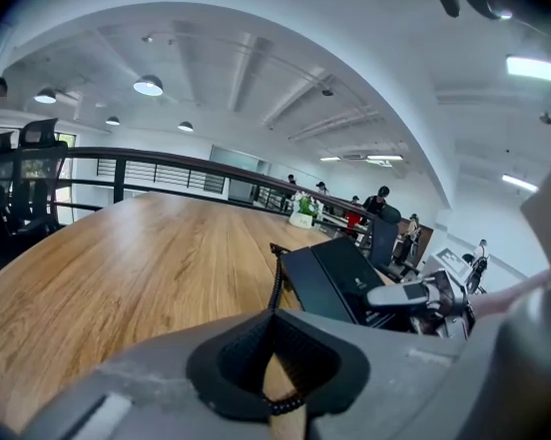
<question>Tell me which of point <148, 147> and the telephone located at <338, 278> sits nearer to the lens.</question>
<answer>telephone located at <338, 278></answer>
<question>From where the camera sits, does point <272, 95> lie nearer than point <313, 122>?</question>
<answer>yes</answer>
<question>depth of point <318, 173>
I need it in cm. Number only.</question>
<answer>635</answer>
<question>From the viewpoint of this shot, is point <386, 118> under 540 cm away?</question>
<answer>yes</answer>
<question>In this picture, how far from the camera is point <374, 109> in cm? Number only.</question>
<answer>267</answer>
